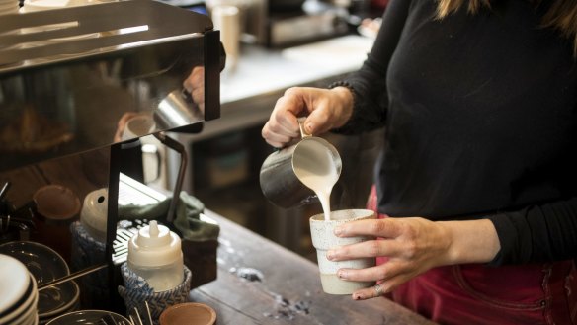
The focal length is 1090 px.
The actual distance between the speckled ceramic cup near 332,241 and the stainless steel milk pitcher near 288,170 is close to 14 cm.
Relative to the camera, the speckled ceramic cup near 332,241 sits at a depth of 134 cm.
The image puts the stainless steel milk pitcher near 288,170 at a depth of 144 cm.
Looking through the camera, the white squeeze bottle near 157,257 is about 139 cm away.
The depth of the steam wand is 151 cm.
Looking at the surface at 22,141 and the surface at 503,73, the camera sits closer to the surface at 22,141.
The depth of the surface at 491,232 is 146 cm.
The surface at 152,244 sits 139 cm from the camera.
